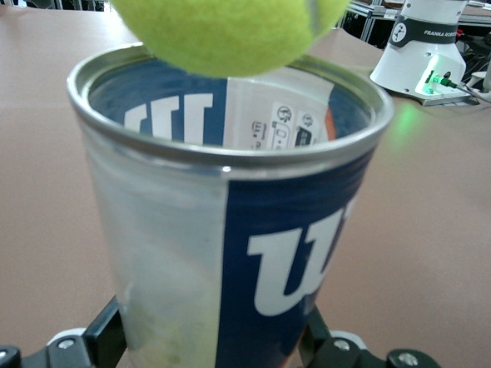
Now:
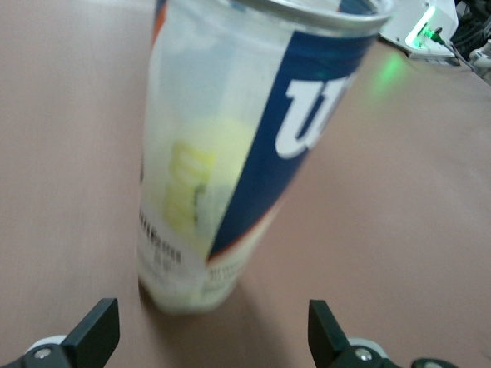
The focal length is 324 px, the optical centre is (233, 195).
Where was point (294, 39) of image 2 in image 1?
moved
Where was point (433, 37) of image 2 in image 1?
[443, 82]
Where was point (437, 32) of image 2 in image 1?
[446, 76]
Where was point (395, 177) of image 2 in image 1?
[441, 241]
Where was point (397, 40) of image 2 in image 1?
[406, 91]
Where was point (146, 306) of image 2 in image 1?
out of view
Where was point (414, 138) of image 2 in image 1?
[451, 191]
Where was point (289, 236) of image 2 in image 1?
hidden
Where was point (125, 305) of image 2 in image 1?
out of view
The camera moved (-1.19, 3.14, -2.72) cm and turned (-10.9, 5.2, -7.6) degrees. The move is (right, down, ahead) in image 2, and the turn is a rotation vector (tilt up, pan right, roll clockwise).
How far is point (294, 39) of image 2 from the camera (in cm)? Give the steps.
In image 1: it moved, so can't triangulate
Depth by eye ≈ 8.9 cm
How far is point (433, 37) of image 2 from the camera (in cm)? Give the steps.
In image 1: (443, 82)
Lens distortion: small
Corrected for the turn = (443, 82) rotated by (10.9, -5.2, 7.6) degrees = (435, 45)
Parallax in y = 45 − 37 = 8 px, too small to triangulate
Depth by eye ≈ 69.0 cm
